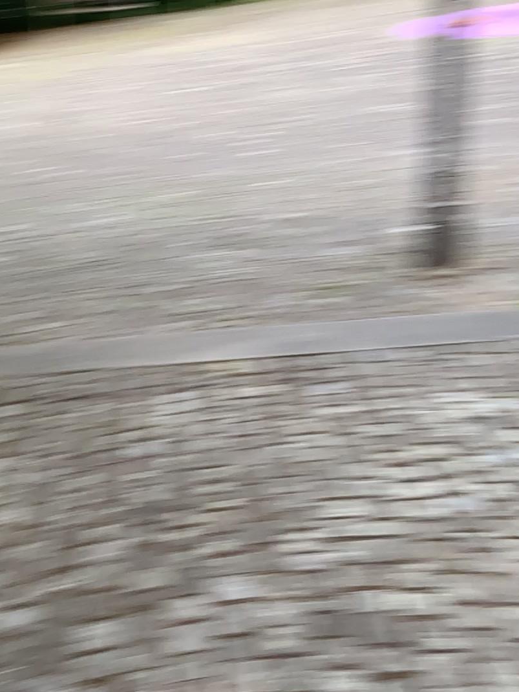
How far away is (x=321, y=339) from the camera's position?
13.7 feet

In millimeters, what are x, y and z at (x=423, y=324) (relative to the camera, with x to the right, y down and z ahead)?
(662, -86, 4244)

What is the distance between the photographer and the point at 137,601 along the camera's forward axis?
2.51 meters

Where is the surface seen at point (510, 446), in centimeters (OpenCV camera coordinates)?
(74, 30, 314)

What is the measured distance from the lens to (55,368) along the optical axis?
3999 mm

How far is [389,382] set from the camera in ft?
12.1

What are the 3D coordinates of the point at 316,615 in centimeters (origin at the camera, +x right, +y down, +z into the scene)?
(13, 62, 243)

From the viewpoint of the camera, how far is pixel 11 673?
7.40 feet

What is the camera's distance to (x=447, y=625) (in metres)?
2.36

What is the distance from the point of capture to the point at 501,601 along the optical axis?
2433 millimetres

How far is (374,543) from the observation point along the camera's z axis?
2706 mm

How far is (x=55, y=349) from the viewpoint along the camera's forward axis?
4.23m
